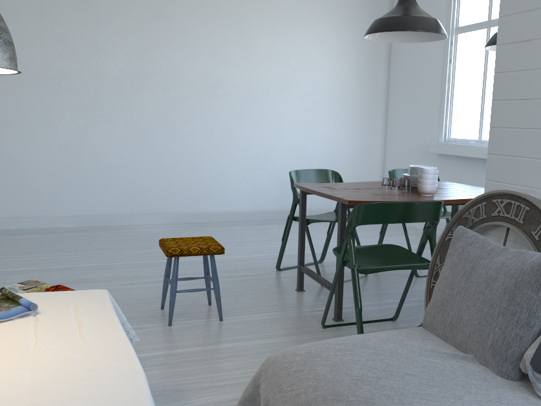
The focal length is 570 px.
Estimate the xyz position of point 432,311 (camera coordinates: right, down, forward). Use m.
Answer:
(0.73, 0.49, 2.55)

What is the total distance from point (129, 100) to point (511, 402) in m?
6.59

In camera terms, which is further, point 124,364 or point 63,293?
point 63,293

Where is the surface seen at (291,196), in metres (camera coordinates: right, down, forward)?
(0.31, -0.09, 8.52)

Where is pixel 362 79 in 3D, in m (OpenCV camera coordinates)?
(1.38, -1.85, 8.61)

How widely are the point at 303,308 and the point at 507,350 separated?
8.13 feet

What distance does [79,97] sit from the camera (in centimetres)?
739

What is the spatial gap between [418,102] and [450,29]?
1107 mm

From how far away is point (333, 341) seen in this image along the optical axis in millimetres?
2483

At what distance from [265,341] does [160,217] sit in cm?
442

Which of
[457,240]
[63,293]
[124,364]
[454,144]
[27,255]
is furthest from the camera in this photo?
[454,144]

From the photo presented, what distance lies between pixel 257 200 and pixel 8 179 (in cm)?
328

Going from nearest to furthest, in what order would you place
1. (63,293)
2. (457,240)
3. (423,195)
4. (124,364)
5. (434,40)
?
(124,364) < (63,293) < (457,240) < (423,195) < (434,40)

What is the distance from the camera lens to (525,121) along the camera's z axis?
9.58 feet

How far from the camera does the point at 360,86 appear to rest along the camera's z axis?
8.62 meters

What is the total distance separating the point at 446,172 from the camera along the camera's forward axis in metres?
7.40

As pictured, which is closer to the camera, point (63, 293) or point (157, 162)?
point (63, 293)

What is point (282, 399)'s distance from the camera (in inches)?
87.7

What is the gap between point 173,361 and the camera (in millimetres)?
3484

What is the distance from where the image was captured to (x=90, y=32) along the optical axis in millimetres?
7317

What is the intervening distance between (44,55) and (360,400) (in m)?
6.57

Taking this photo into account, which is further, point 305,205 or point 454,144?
point 454,144

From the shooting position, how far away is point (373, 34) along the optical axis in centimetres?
470
